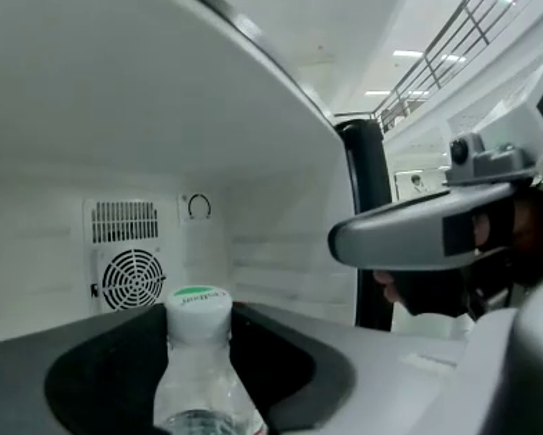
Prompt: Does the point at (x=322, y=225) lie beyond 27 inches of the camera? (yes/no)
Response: no

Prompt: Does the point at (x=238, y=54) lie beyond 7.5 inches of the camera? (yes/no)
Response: no

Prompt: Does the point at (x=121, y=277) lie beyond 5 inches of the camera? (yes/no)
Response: yes

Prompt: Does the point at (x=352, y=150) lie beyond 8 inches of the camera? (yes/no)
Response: yes

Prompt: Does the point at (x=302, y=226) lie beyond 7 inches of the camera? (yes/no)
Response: yes

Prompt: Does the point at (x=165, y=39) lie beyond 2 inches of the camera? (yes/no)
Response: yes

